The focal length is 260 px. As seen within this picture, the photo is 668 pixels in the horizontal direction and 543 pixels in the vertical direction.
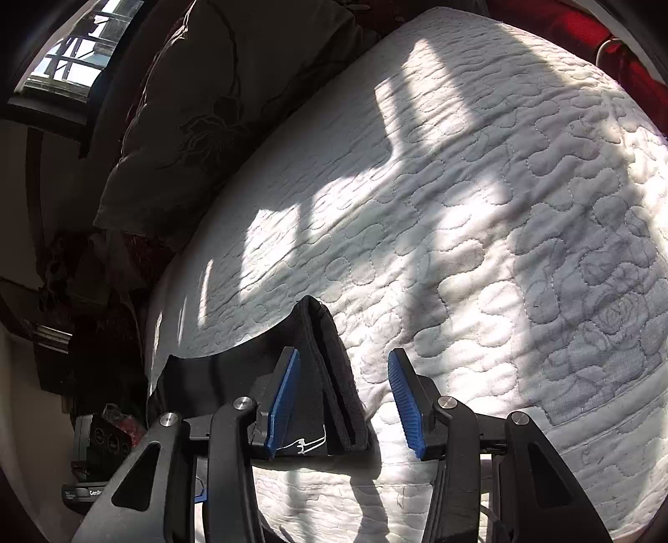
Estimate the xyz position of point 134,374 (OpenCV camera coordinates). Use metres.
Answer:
(-0.680, 0.288, 0.603)

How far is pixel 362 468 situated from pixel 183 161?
0.489 m

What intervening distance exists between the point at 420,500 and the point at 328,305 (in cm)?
14.3

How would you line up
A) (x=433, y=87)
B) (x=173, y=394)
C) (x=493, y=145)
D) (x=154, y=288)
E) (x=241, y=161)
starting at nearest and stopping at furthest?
1. (x=493, y=145)
2. (x=433, y=87)
3. (x=173, y=394)
4. (x=241, y=161)
5. (x=154, y=288)

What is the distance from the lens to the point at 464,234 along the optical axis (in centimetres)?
12.2

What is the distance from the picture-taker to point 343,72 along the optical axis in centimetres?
26.4

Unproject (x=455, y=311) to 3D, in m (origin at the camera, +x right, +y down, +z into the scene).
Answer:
(0.058, 0.012, 0.120)

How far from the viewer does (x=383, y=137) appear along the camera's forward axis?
0.177m

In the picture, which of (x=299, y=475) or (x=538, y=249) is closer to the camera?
(x=538, y=249)

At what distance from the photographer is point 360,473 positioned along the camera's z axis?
13.3 cm

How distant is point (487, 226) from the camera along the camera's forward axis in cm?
11.5

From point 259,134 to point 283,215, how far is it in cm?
22.9

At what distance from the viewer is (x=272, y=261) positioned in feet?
0.772

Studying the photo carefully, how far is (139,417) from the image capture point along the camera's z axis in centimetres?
56.9

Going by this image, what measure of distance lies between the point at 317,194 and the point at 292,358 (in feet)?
0.508

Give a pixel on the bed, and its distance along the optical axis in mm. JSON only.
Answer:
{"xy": [480, 217], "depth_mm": 117}

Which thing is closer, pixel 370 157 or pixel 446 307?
pixel 446 307

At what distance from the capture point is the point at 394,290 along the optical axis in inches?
5.72
